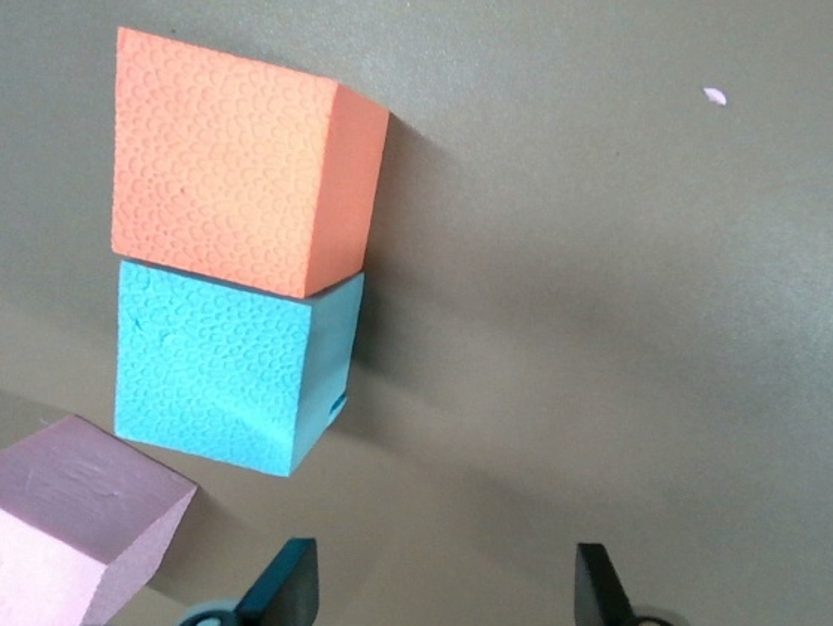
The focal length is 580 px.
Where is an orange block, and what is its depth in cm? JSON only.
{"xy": [250, 157], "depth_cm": 15.6}
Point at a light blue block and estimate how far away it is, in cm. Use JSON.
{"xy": [233, 372], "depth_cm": 17.7}
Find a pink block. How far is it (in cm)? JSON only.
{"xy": [91, 508], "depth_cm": 22.3}
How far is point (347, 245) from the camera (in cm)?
19.6
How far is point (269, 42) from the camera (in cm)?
20.2
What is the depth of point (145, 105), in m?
0.154
